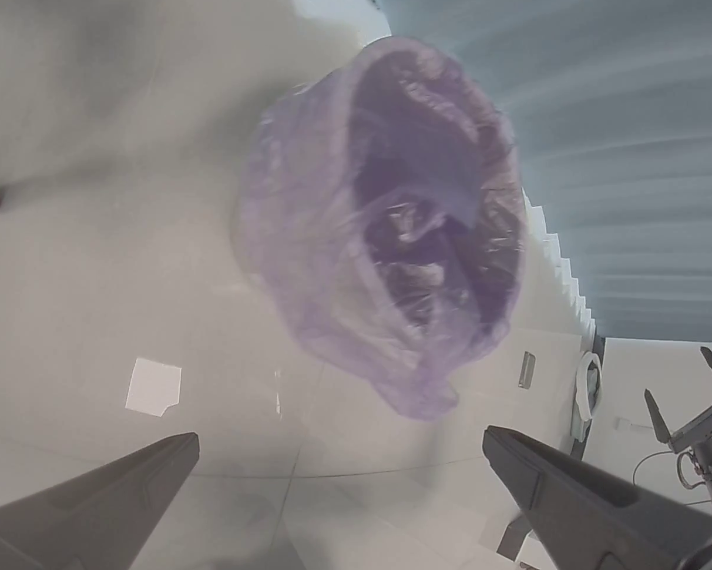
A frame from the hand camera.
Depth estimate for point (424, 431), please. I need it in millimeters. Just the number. 553
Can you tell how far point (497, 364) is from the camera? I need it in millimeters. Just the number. 750
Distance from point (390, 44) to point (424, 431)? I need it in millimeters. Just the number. 595
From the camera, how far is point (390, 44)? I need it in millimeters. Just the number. 158
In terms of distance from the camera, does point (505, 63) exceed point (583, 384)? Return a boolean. false
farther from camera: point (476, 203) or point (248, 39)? point (248, 39)
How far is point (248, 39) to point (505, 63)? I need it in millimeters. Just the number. 458
